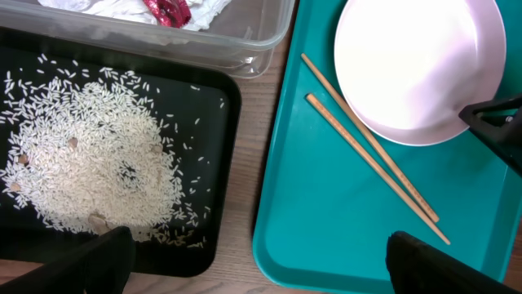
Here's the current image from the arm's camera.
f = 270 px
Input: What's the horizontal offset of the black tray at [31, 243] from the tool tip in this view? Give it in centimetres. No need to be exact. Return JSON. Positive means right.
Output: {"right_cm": -22}
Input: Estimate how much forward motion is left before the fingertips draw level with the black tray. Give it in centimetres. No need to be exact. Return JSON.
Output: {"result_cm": 11}
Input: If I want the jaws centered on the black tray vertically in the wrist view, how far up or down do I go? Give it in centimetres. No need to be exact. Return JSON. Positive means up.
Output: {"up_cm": -12}
